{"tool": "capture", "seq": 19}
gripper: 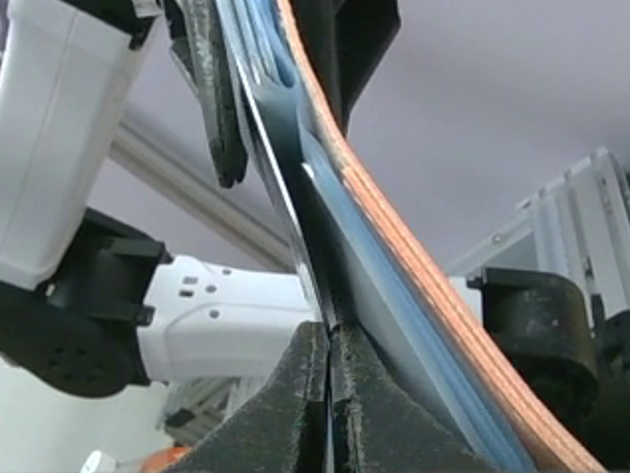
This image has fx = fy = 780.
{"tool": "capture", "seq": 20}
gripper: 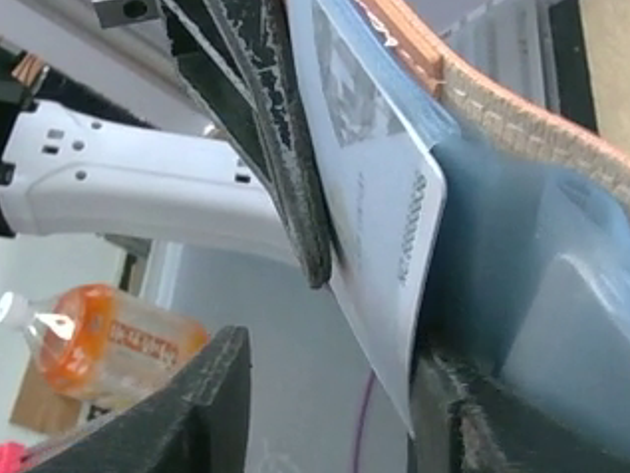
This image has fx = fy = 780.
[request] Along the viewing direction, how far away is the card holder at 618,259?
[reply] 8.8 centimetres
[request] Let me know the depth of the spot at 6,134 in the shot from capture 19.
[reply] 37.1 centimetres
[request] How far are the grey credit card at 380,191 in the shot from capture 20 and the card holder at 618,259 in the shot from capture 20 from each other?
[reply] 4.3 centimetres
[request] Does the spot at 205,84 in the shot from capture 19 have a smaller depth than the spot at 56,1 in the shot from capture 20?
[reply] yes
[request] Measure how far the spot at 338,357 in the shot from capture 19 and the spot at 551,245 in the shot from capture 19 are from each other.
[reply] 60.4 centimetres
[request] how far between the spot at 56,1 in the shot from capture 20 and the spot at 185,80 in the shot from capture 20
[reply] 54.9 centimetres
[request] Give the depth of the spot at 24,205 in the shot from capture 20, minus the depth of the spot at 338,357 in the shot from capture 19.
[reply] 30.3 centimetres
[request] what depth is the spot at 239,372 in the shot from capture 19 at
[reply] 45.4 centimetres
